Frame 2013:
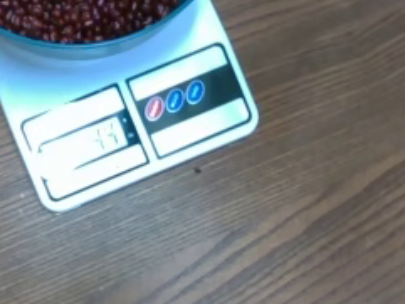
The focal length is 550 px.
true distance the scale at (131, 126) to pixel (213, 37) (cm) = 8
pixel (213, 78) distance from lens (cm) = 37
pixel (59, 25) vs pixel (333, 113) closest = pixel (59, 25)
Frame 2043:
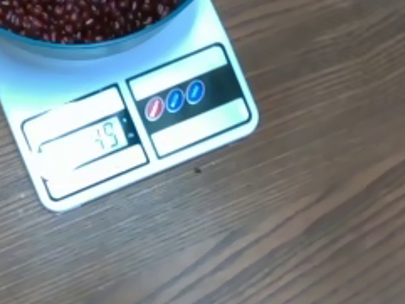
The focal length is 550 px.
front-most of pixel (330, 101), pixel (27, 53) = pixel (27, 53)
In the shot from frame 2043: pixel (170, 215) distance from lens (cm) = 36
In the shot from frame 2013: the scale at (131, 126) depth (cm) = 35
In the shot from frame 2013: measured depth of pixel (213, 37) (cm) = 37
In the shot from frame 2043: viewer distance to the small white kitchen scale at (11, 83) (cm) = 34
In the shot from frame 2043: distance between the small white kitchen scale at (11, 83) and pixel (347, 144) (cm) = 23
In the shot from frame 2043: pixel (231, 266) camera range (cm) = 36
